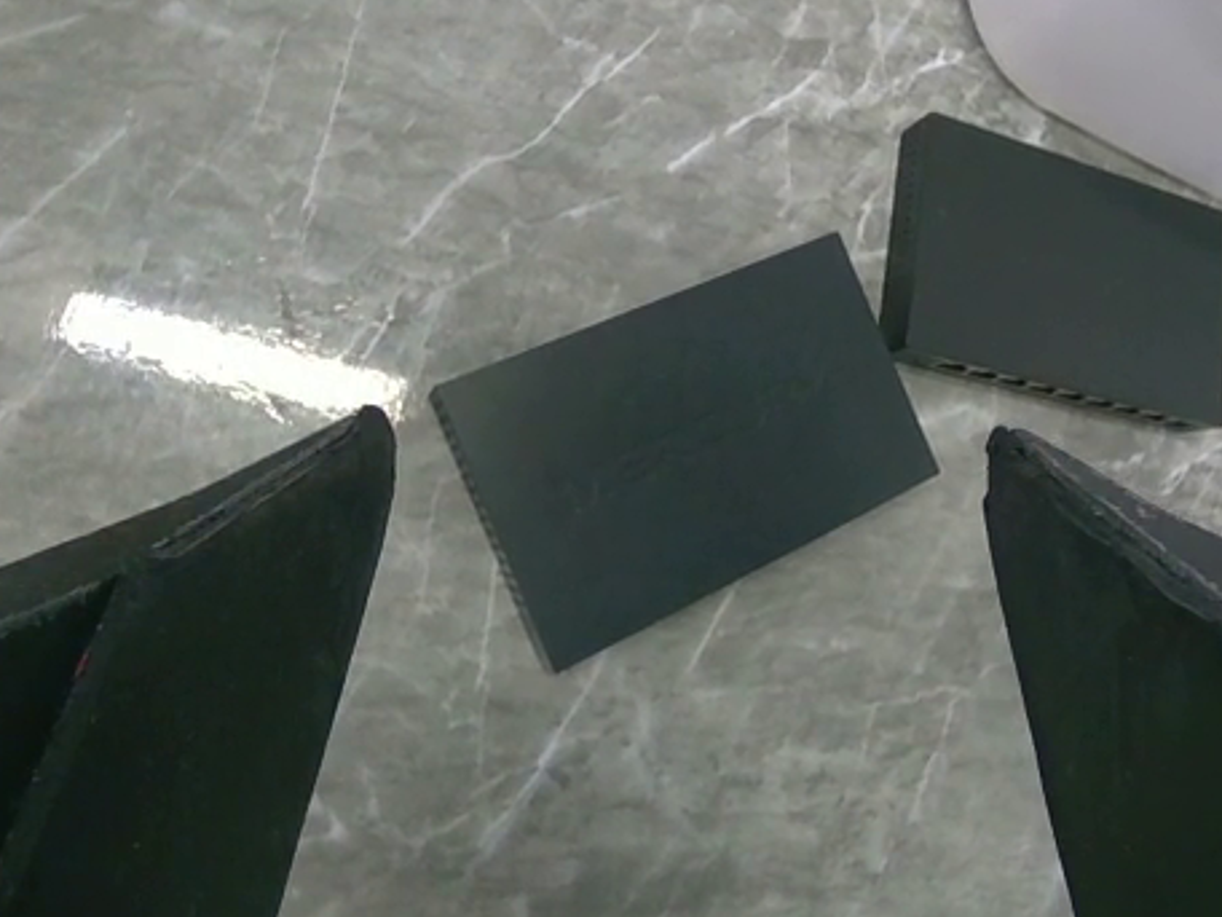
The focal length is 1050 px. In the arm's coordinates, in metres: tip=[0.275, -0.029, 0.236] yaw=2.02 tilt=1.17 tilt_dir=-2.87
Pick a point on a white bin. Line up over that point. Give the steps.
White bin: at (1121, 1)
Going straight down, the gripper lands at: (460, 527)
Gap right in the image ~ 0.207 m
Gap up in the image ~ 0.189 m
Image right, in the arm's axes = (cos(yaw), sin(yaw)) = (cos(2.02), sin(2.02)) = (-0.434, 0.901)
Image up, in the arm's axes = (-sin(yaw), cos(yaw)) = (-0.901, -0.434)
Move = gap right * image right + gap up * image up = 0.207 * (-0.434, 0.901) + 0.189 * (-0.901, -0.434) = (-0.260, 0.104) m
New position = tip + move = (0.275, -0.029) + (-0.260, 0.104) = (0.015, 0.075) m
Distance to move = sqrt((-0.260)**2 + 0.104**2) = 0.280 m
Lined up before the move (within 0.02 m)? 0.280 >= 0.02, so no
